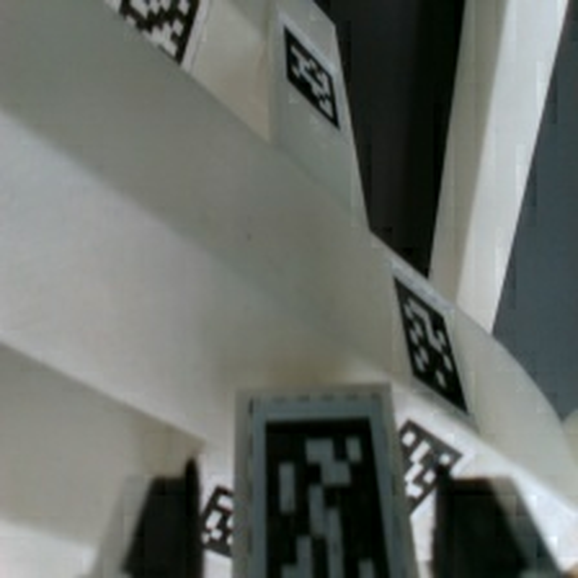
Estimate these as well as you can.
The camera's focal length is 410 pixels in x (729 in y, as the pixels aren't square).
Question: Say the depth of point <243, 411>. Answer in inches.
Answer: Approx. 2.7 inches.

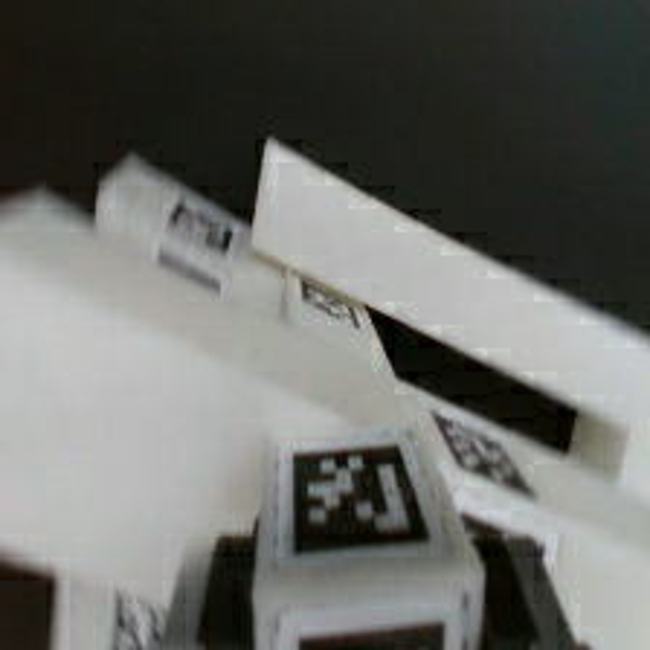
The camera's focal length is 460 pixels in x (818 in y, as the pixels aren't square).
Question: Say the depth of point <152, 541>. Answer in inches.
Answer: Approx. 3.5 inches.

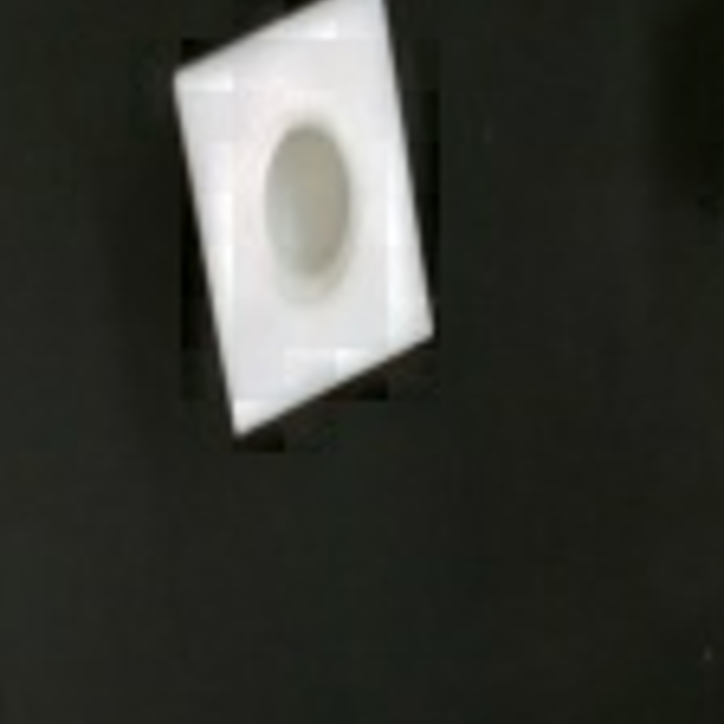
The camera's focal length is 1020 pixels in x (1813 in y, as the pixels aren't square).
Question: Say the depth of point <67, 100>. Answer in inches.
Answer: Approx. 7.0 inches.

